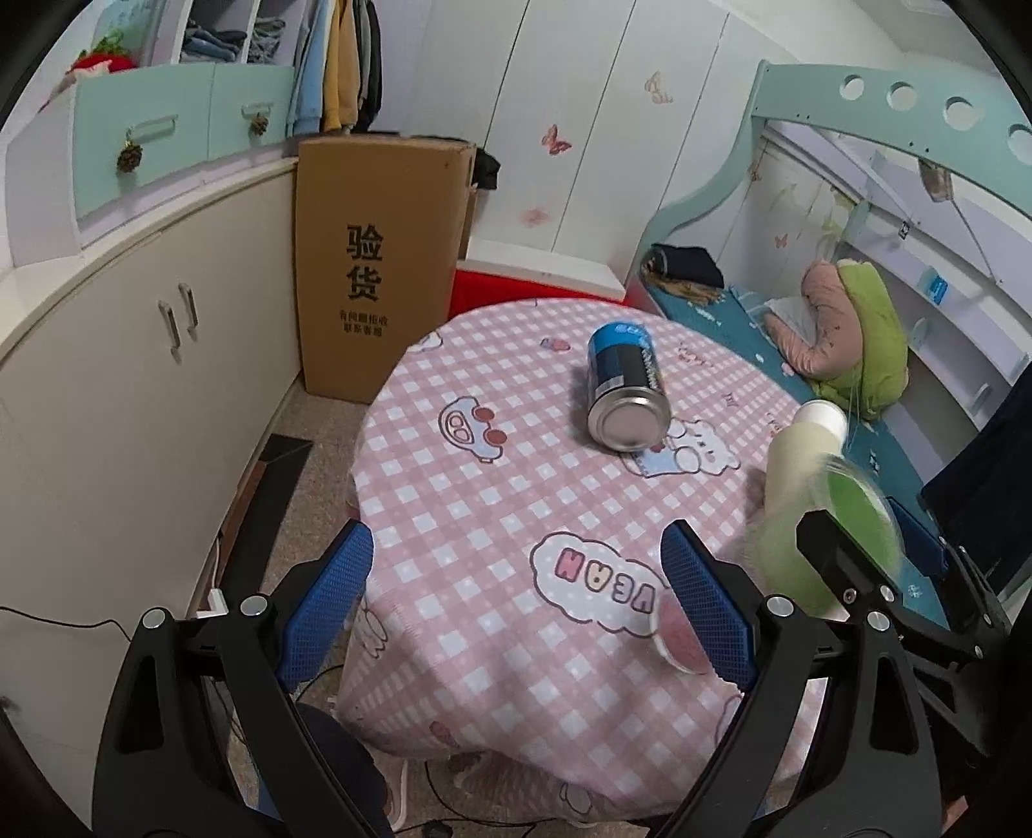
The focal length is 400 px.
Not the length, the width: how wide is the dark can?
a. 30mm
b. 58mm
b. 58mm
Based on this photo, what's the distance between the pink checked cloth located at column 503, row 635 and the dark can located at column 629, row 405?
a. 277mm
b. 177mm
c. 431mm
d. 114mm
b. 177mm
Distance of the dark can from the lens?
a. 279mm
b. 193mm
a. 279mm
